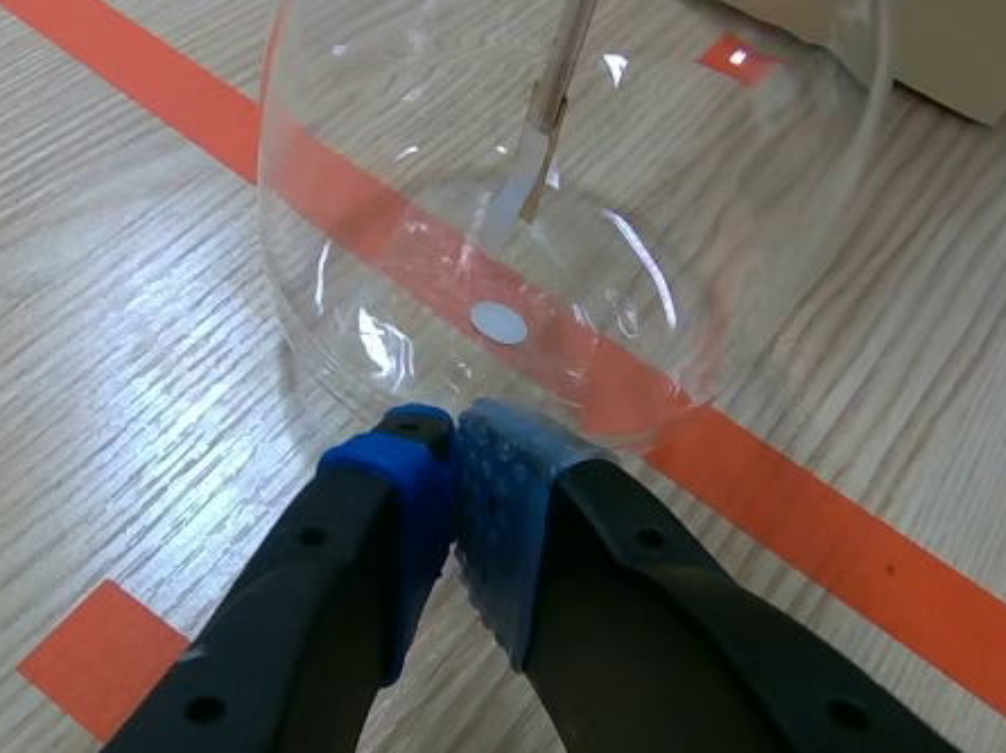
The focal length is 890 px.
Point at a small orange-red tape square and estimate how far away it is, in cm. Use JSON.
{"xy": [102, 659], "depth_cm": 14.4}
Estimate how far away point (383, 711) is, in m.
0.141
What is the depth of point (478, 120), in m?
0.215
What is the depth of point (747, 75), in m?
0.233
